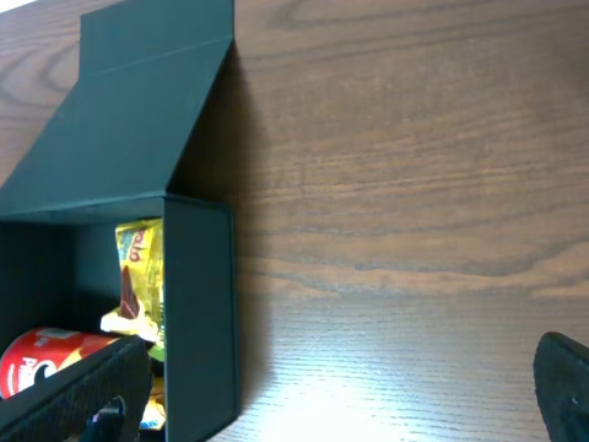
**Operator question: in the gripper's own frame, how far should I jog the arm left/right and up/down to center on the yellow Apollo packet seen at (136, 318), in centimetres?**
The gripper should go 16.7 cm to the left and 14.0 cm down.

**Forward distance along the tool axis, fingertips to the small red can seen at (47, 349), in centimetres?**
17.9 cm ahead.

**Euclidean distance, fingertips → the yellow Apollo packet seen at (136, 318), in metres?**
approx 0.290 m

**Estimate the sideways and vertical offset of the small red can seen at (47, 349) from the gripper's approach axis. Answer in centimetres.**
To center the small red can seen at (47, 349) on the tool axis, the gripper moves 24.1 cm to the left and 16.3 cm down.

